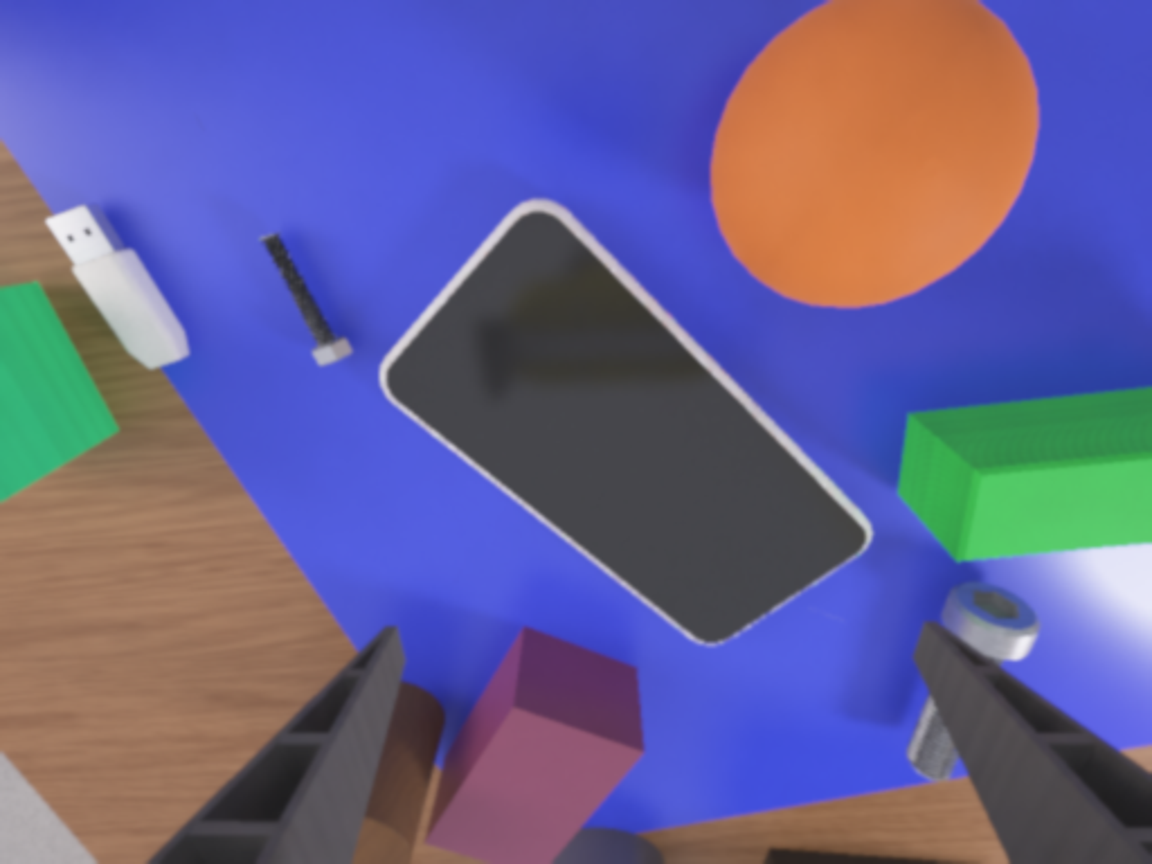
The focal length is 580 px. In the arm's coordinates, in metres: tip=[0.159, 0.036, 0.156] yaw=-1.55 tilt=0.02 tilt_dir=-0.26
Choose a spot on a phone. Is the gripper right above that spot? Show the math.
Phone: pixel (619, 430)
Going straight down, the gripper lands at: (633, 471)
Gap right in the picture ≈ -0.004 m
Gap up in the picture ≈ 0.014 m
Picture right, in the arm's axes = (cos(yaw), sin(yaw)) = (cos(-1.55), sin(-1.55)) = (0.021, -1.000)
Picture up, in the arm's axes = (-sin(yaw), cos(yaw)) = (1.000, 0.021)
Move = gap right × picture right + gap up × picture up = -0.004 × (0.021, -1.000) + 0.014 × (1.000, 0.021) = (0.014, 0.004) m
Goal = tip + move = (0.159, 0.036) + (0.014, 0.004) = (0.173, 0.040) m
Distance to move = √(0.014² + 0.004²) = 0.015 m
Lined up (within 0.02 m)? 0.015 < 0.02, so yes
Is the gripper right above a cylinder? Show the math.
Cylinder: pixel (401, 779)
Going straight down, the gripper lands at: (633, 471)
Gap right in the picture ≈ -0.080 m
Gap up in the picture ≈ -0.102 m
Picture right, in the arm's axes = (cos(yaw), sin(yaw)) = (cos(-1.55), sin(-1.55)) = (0.021, -1.000)
Picture up, in the arm's axes = (-sin(yaw), cos(yaw)) = (1.000, 0.021)
Move = gap right × picture right + gap up × picture up = -0.080 × (0.021, -1.000) + (-0.102) × (1.000, 0.021) = (-0.104, 0.078) m
Goal = tip + move = (0.159, 0.036) + (-0.104, 0.078) = (0.055, 0.114) m
Distance to move = √((-0.104)² + 0.078²) = 0.130 m
Lined up (within 0.02 m)? 0.130 ≥ 0.02, so no
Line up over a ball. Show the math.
Ball: pixel (874, 147)
Going straight down, the gripper lands at: (633, 471)
Gap right in the picture ≈ 0.034 m
Gap up in the picture ≈ 0.085 m
Picture right, in the arm's axes = (cos(yaw), sin(yaw)) = (cos(-1.55), sin(-1.55)) = (0.021, -1.000)
Picture up, in the arm's axes = (-sin(yaw), cos(yaw)) = (1.000, 0.021)
Move = gap right × picture right + gap up × picture up = 0.034 × (0.021, -1.000) + 0.085 × (1.000, 0.021) = (0.086, -0.032) m
Goal = tip + move = (0.159, 0.036) + (0.086, -0.032) = (0.245, 0.004) m
Distance to move = √(0.086² + (-0.032)²) = 0.092 m
Lined up before the move (within 0.02 m)? 0.092 ≥ 0.02, so no
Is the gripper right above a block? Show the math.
Block: pixel (1033, 473)
Going straight down, the gripper lands at: (633, 471)
Gap right in the picture ≈ 0.094 m
Gap up in the picture ≈ 0.012 m
Picture right, in the arm's axes = (cos(yaw), sin(yaw)) = (cos(-1.55), sin(-1.55)) = (0.021, -1.000)
Picture up, in the arm's axes = (-sin(yaw), cos(yaw)) = (1.000, 0.021)
Move = gap right × picture right + gap up × picture up = 0.094 × (0.021, -1.000) + 0.012 × (1.000, 0.021) = (0.014, -0.094) m
Goal = tip + move = (0.159, 0.036) + (0.014, -0.094) = (0.173, -0.058) m
Distance to move = √(0.014² + (-0.094)²) = 0.095 m
Lined up (within 0.02 m)? 0.095 ≥ 0.02, so no
